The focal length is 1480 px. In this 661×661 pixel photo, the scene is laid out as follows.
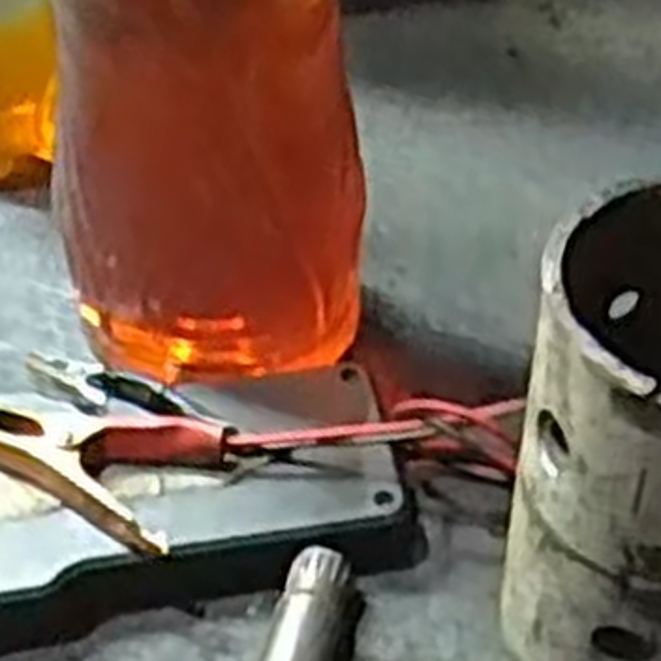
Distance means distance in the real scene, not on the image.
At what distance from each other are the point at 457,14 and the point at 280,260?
0.22 meters

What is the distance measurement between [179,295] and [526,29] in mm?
238

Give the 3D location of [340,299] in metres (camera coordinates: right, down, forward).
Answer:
(0.003, -0.008, 0.407)

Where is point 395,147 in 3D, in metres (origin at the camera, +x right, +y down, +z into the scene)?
(0.022, -0.061, 0.508)

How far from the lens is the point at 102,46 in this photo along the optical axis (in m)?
0.35

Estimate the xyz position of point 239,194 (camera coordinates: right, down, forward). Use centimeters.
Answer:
(-2.3, -3.4, 37.4)

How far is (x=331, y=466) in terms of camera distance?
371mm

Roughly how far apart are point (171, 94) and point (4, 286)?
0.413ft

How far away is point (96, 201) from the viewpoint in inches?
14.72

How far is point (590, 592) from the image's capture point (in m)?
0.31

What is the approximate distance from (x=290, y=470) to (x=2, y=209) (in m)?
0.17

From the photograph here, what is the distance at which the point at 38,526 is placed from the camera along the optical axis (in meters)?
0.36

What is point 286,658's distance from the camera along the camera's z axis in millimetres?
333

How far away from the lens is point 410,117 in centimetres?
52.3

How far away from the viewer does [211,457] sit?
0.37 metres

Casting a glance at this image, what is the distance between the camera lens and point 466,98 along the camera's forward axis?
535mm
